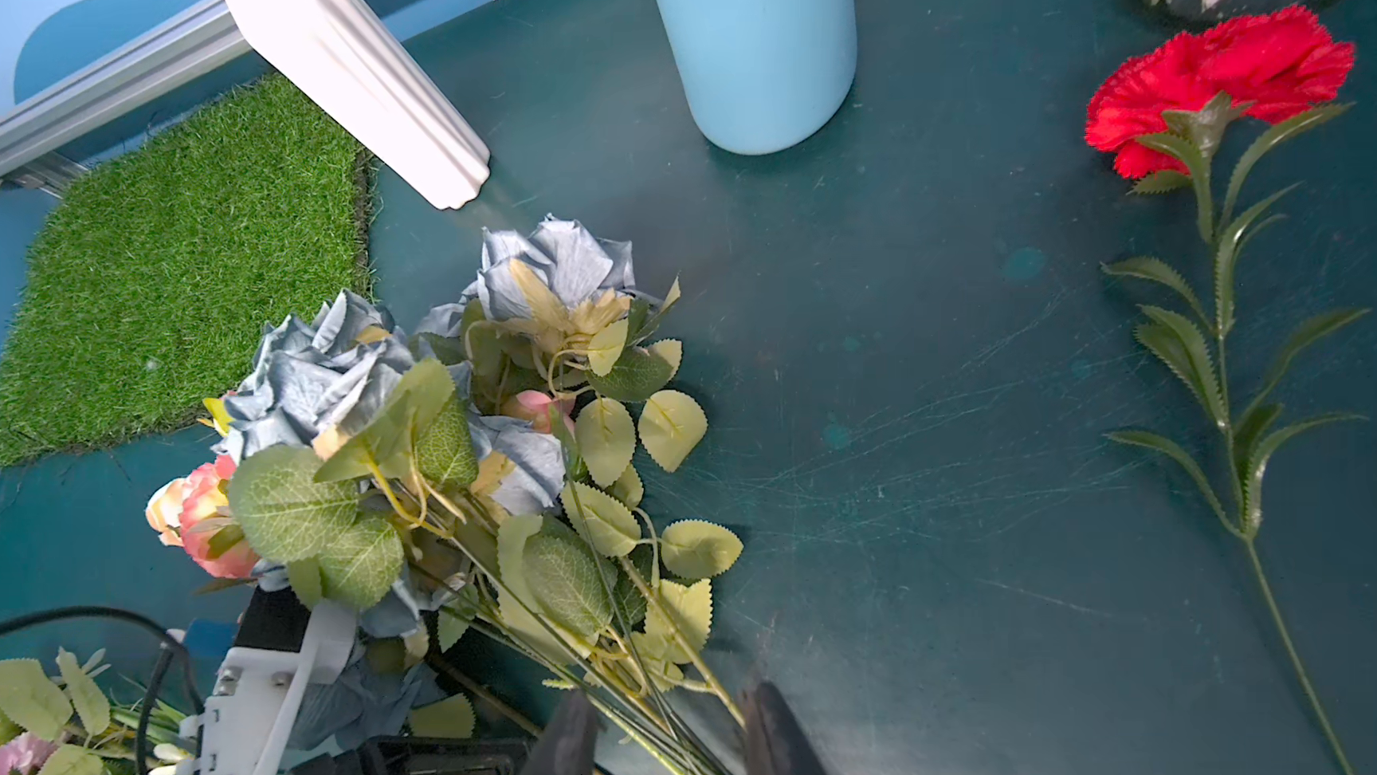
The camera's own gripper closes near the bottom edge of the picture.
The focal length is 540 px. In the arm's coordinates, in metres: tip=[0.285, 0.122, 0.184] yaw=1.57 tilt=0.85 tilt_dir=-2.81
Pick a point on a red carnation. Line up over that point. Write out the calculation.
Red carnation: pixel (1273, 58)
Going straight down, the gripper lands at: (787, 661)
Offset right in the picture ≈ 0.201 m
Offset up in the picture ≈ 0.205 m
Picture right, in the arm's axes = (cos(yaw), sin(yaw)) = (cos(1.57), sin(1.57)) = (0.001, 1.000)
Picture up, in the arm's axes = (-sin(yaw), cos(yaw)) = (-1.000, 0.001)
Move = offset right * picture right + offset up * picture up = 0.201 * (0.001, 1.000) + 0.205 * (-1.000, 0.001) = (-0.205, 0.201) m
Goal = tip + move = (0.285, 0.122) + (-0.205, 0.201) = (0.080, 0.323) m
Length of the move = sqrt((-0.205)^2 + 0.201^2) = 0.287 m
Lined up before moving (within 0.02 m)? 0.287 >= 0.02, so no
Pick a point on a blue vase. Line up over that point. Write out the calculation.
Blue vase: pixel (763, 28)
Going straight down, the gripper lands at: (787, 661)
Offset right in the picture ≈ 0.017 m (measured parallel to the ground, though from here the point appears left of the landing spot)
Offset up in the picture ≈ 0.258 m
Picture right, in the arm's axes = (cos(yaw), sin(yaw)) = (cos(1.57), sin(1.57)) = (0.001, 1.000)
Picture up, in the arm's axes = (-sin(yaw), cos(yaw)) = (-1.000, 0.001)
Move = offset right * picture right + offset up * picture up = 0.017 * (0.001, 1.000) + 0.258 * (-1.000, 0.001) = (-0.258, 0.017) m
Goal = tip + move = (0.285, 0.122) + (-0.258, 0.017) = (0.027, 0.139) m
Length of the move = sqrt((-0.258)^2 + 0.017^2) = 0.259 m
Lined up before moving (within 0.02 m)? 0.259 >= 0.02, so no
